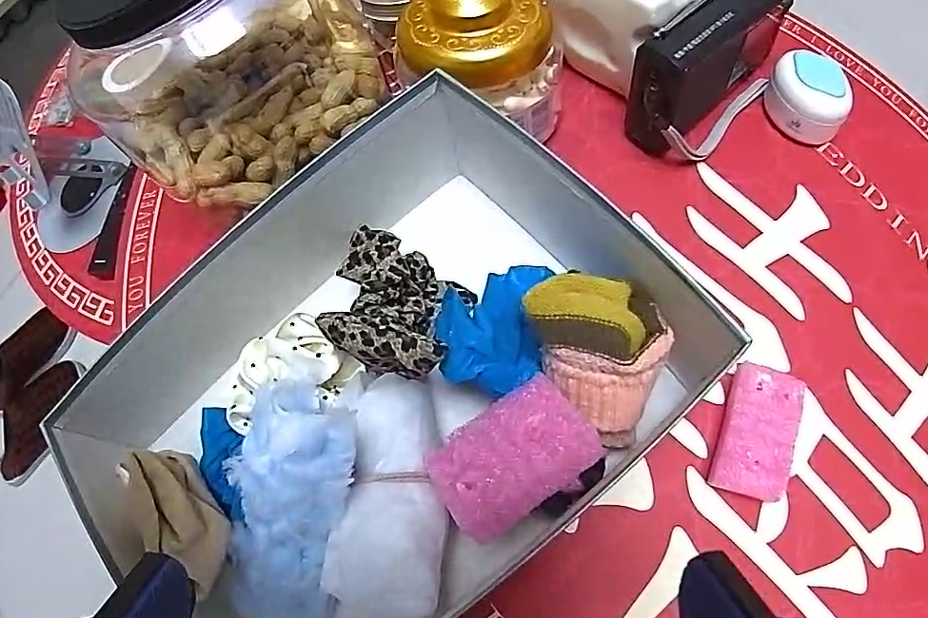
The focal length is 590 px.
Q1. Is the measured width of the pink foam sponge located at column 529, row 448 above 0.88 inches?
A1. Yes

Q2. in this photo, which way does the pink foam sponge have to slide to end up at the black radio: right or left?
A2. Right

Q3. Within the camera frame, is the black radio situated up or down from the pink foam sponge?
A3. Up

